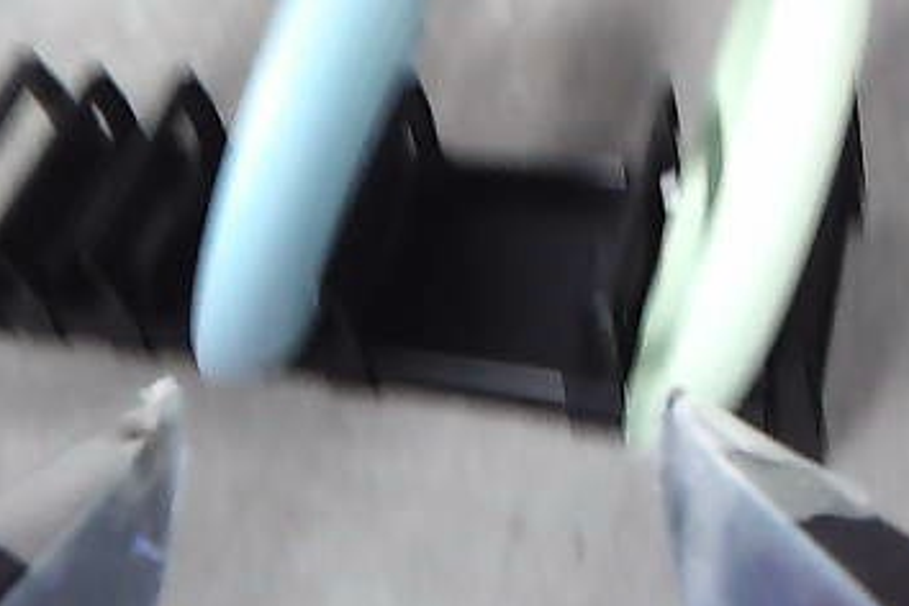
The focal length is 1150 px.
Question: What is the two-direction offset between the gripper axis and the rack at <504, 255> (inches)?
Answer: Shift 1.4 inches to the right and 5.2 inches down.

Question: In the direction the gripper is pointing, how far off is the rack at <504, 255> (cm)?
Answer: About 34.2 centimeters along the axis.

